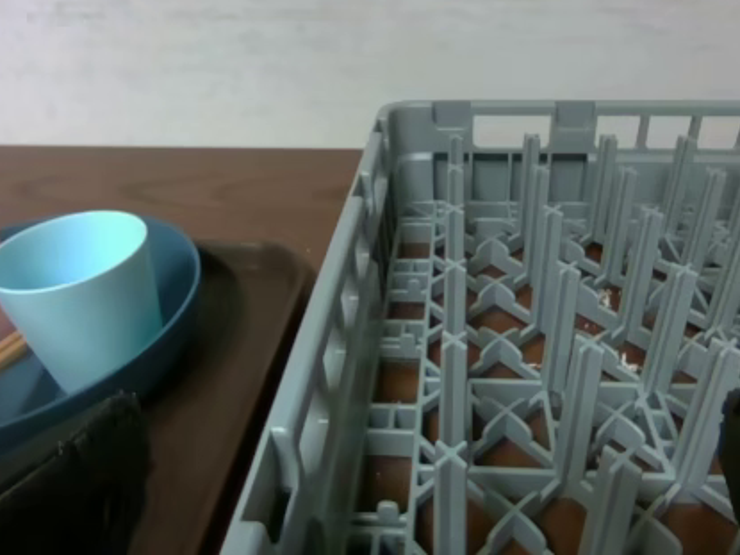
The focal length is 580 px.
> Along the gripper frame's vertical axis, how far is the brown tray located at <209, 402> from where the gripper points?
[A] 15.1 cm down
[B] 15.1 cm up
A
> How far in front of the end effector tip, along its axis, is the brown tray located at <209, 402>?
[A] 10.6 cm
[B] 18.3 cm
B
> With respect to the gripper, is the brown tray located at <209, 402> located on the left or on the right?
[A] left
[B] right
A
